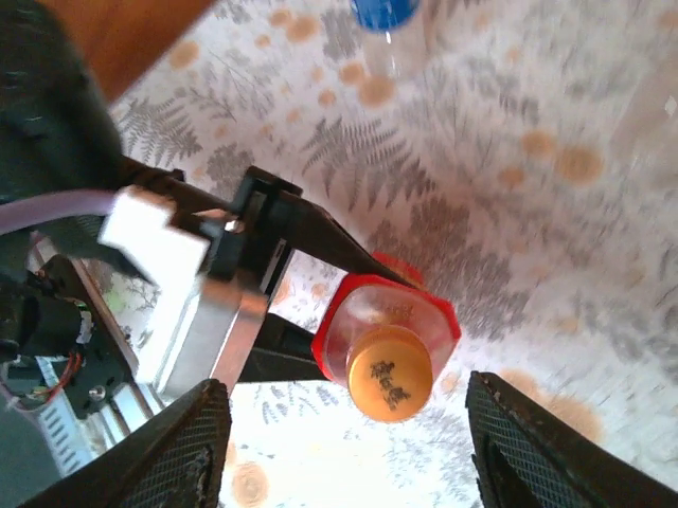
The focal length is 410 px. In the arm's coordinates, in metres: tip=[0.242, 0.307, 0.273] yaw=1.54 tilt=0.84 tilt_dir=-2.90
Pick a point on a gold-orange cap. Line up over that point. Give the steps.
Gold-orange cap: at (389, 370)
Where the gripper would land: (388, 396)
Gap right in the image ≈ 0.001 m
Gap up in the image ≈ 0.008 m
Image right, in the arm's axes = (cos(yaw), sin(yaw)) = (cos(1.54), sin(1.54)) = (0.031, 1.000)
Image up, in the arm's axes = (-sin(yaw), cos(yaw)) = (-1.000, 0.031)
Move = gap right * image right + gap up * image up = 0.001 * (0.031, 1.000) + 0.008 * (-1.000, 0.031) = (-0.008, 0.001) m
Goal = tip + move = (0.242, 0.307) + (-0.008, 0.001) = (0.234, 0.308) m
Length of the move = sqrt((-0.008)^2 + 0.001^2) = 0.008 m
Lined up already (within 0.02 m)? 0.008 < 0.02, so yes
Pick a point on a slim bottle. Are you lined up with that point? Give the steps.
Slim bottle: at (392, 23)
Where the gripper would land: (388, 396)
Gap right in the image ≈ -0.009 m
Gap up in the image ≈ 0.315 m
Image right, in the arm's axes = (cos(yaw), sin(yaw)) = (cos(1.54), sin(1.54)) = (0.031, 1.000)
Image up, in the arm's axes = (-sin(yaw), cos(yaw)) = (-1.000, 0.031)
Move = gap right * image right + gap up * image up = -0.009 * (0.031, 1.000) + 0.315 * (-1.000, 0.031) = (-0.315, 0.001) m
Goal = tip + move = (0.242, 0.307) + (-0.315, 0.001) = (-0.073, 0.308) m
Length of the move = sqrt((-0.315)^2 + 0.001^2) = 0.315 m
Lined up (within 0.02 m)? 0.315 >= 0.02, so no
